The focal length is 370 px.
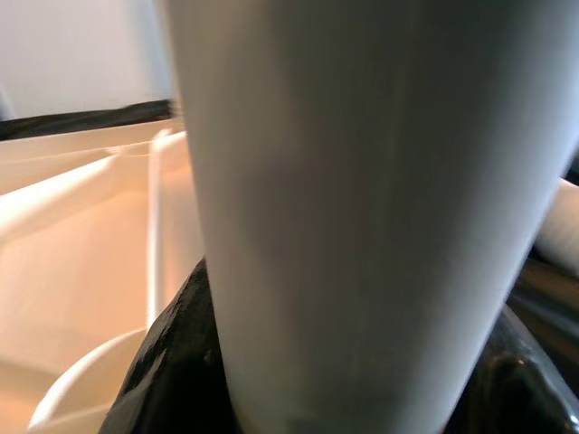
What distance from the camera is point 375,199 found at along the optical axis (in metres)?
0.042

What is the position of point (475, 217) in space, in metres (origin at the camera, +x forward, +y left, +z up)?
(0.045, -0.023, -0.001)

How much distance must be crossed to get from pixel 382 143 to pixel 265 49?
0.016 metres

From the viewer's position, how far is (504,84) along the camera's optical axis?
3.7 centimetres

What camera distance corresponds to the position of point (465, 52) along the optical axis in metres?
0.035

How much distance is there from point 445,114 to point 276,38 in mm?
19

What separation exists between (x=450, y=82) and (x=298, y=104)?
0.050ft

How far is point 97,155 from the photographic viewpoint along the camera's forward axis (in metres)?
0.288

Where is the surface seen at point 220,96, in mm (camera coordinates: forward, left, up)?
(43, 8, 14)

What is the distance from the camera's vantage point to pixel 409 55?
1.39 inches

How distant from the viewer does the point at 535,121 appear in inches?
1.60

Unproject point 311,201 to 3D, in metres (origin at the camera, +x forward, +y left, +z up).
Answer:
(0.044, -0.002, 0.001)

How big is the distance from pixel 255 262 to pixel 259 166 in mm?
15

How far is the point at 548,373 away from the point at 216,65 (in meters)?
0.068

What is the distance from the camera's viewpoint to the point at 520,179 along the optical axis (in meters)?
0.045

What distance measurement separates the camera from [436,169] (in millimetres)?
41

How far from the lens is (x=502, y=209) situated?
0.151ft
